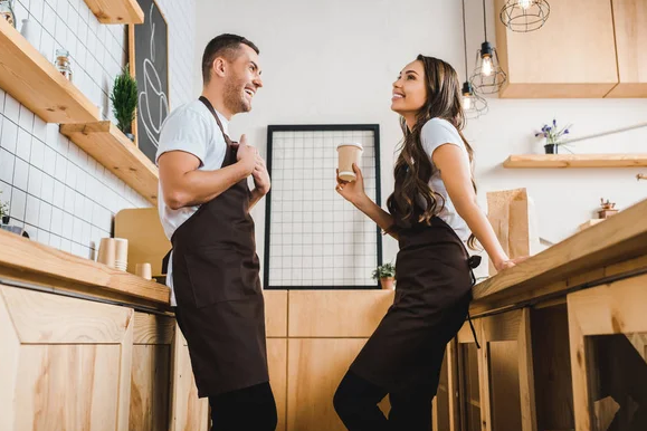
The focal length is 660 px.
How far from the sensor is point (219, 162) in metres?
1.73

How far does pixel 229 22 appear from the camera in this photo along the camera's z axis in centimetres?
450

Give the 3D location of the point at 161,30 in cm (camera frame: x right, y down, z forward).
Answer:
(-91, -104, 367)

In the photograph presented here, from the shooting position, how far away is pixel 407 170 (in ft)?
6.02

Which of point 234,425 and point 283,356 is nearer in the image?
point 234,425

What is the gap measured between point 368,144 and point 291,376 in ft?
5.34

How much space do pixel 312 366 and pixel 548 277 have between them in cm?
233

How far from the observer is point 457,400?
214 centimetres

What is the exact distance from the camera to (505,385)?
166 cm

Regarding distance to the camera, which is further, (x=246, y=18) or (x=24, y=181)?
(x=246, y=18)

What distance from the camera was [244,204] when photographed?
5.66 ft

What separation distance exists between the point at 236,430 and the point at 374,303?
6.49 feet

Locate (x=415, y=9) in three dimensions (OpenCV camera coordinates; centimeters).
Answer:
(62, -140, 448)

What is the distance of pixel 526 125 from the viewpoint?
4.29 m

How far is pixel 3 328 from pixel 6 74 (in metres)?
1.19

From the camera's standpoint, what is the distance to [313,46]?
4.44 meters

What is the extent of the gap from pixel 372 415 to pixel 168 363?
68cm

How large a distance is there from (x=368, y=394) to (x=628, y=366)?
0.77 m

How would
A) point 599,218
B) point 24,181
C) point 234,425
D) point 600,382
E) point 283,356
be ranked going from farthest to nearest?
point 599,218 > point 283,356 > point 24,181 > point 234,425 > point 600,382

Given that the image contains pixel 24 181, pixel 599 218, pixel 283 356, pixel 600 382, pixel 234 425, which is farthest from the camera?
pixel 599 218

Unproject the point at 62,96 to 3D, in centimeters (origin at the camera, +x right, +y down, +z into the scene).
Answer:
(-85, -39, 213)

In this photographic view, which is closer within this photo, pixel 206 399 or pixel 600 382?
pixel 600 382

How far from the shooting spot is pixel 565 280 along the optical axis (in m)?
1.28
